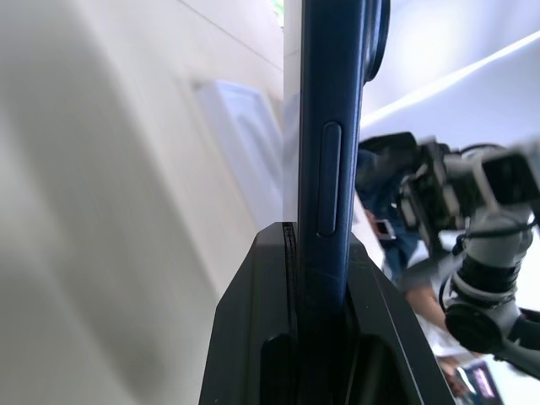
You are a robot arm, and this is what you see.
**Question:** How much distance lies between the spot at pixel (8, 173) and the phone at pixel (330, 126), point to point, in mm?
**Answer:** approximately 115mm

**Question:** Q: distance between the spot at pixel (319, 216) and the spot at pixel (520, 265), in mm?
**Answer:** approximately 388mm

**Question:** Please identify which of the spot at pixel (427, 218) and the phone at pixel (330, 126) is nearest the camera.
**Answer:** the phone at pixel (330, 126)

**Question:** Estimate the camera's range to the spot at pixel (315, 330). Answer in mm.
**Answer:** approximately 63mm

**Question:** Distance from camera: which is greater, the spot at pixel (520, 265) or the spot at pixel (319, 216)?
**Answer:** the spot at pixel (520, 265)

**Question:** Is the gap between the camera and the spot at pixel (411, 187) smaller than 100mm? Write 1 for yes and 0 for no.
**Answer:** 0

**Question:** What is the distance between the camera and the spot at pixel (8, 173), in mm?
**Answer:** approximately 114mm

